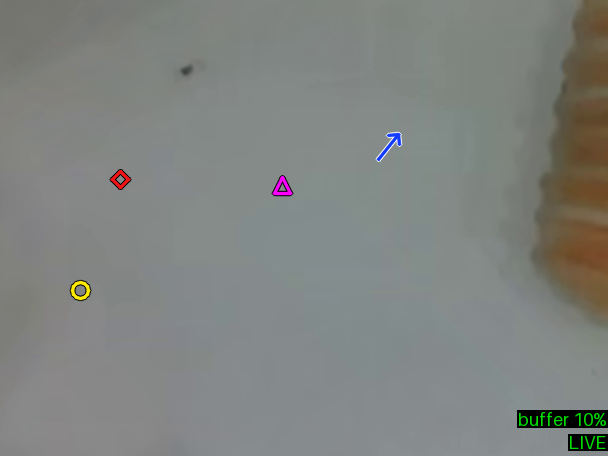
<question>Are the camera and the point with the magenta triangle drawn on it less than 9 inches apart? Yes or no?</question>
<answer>No.</answer>
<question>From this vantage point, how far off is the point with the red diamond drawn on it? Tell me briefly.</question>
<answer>Roughly 19.2 inches.</answer>
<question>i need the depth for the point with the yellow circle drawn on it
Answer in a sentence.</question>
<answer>It's about 18.7 inches away.</answer>
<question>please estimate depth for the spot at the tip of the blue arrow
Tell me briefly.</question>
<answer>Approximately 18.5 inches.</answer>
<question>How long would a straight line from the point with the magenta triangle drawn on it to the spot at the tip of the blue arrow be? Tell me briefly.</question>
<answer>1.9 inches or so.</answer>
